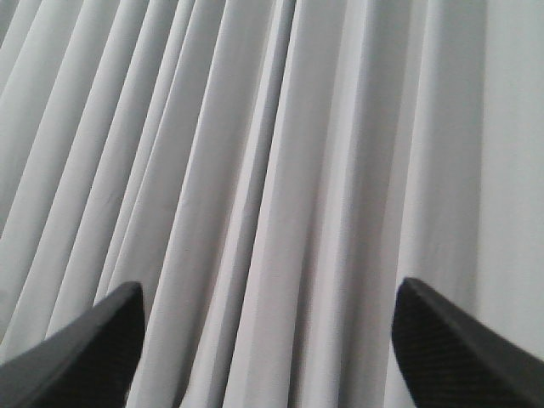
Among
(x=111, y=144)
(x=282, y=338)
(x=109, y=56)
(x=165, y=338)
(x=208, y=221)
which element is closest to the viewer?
(x=282, y=338)

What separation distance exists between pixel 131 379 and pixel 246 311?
1.817 ft

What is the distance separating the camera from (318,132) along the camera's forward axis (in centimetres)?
71.8

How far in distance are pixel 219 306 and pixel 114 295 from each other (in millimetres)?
581

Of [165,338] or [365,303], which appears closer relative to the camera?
[365,303]

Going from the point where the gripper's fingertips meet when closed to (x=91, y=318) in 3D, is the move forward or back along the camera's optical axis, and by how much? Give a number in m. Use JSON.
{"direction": "back", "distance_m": 0.026}

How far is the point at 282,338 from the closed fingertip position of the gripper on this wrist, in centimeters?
53.8

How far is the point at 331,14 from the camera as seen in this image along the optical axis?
0.76 metres

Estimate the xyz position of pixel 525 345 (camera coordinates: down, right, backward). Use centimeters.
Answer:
(18.5, 30.8, -51.6)

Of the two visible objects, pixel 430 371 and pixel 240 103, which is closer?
pixel 430 371

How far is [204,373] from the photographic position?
2.101 feet

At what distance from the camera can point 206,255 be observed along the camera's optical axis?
738mm

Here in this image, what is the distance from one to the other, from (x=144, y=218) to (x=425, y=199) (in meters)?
0.49

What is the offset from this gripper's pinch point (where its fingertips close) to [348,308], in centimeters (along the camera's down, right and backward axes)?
(13.4, 10.7, -49.4)

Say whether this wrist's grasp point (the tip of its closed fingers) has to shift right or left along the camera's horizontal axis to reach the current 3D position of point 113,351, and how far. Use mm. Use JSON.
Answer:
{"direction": "left", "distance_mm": 36}

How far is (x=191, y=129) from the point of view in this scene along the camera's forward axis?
2.652 ft

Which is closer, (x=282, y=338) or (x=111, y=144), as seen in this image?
(x=282, y=338)

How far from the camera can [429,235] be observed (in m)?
0.58

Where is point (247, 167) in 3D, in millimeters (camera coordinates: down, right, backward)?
(-48, -47, -715)

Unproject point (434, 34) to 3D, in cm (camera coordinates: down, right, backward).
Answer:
(-24.9, 24.8, -65.2)

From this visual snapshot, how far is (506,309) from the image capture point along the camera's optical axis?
1.779ft

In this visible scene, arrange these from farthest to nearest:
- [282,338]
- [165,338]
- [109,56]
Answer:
[109,56] → [165,338] → [282,338]

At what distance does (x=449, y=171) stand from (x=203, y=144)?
1.356 ft

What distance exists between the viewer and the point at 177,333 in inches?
27.26

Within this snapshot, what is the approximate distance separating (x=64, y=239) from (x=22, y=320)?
0.550 feet

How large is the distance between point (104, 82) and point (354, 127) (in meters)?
0.54

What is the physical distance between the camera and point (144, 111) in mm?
853
